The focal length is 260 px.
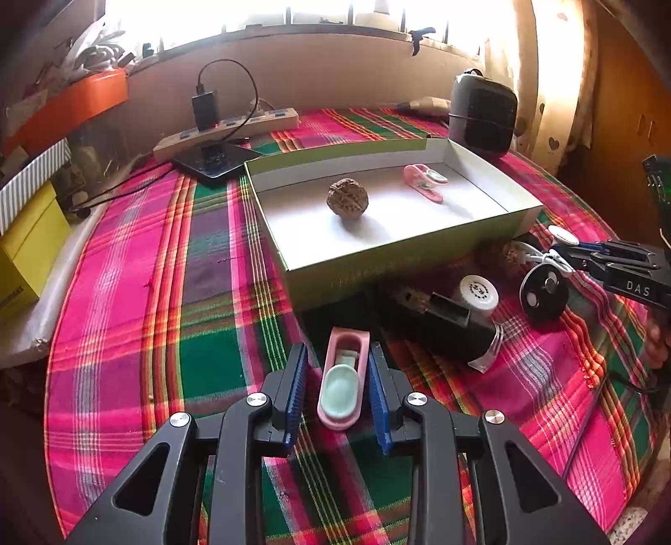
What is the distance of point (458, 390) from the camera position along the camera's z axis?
115mm

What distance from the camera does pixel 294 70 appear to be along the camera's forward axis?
41.4 centimetres

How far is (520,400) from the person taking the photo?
0.107 metres

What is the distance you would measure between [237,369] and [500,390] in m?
0.143

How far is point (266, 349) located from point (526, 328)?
6.49 inches

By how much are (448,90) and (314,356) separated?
77.9cm

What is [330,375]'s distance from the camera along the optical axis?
10.1 cm

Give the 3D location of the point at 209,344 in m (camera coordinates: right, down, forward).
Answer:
(-0.071, 0.034, 0.132)

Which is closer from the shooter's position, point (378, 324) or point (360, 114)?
point (378, 324)

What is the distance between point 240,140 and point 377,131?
0.225m

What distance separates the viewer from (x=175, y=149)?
0.324 m

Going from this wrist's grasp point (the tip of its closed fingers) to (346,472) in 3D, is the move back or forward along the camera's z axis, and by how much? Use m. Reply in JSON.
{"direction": "back", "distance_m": 0.038}

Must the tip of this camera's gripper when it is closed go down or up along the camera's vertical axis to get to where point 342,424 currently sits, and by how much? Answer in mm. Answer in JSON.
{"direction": "down", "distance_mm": 23}

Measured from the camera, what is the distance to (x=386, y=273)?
15.1 cm

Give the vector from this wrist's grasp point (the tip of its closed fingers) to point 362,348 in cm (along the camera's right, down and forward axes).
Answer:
(1.2, -0.6, -1.7)

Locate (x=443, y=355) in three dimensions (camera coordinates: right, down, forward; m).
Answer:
(0.058, 0.038, 0.127)

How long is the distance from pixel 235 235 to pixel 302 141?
0.690 ft

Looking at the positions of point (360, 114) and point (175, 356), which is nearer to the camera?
point (175, 356)

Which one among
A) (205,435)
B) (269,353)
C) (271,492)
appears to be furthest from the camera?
(269,353)

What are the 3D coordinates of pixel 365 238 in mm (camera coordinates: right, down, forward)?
(22, -34, 186)

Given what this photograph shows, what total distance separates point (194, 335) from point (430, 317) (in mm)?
131

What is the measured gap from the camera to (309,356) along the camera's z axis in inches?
5.13

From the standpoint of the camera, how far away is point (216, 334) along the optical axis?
136mm

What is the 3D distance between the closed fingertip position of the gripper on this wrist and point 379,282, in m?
0.050

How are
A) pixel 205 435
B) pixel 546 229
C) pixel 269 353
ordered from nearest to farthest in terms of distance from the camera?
1. pixel 205 435
2. pixel 269 353
3. pixel 546 229

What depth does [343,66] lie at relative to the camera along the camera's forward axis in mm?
433

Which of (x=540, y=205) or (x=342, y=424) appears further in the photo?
(x=540, y=205)
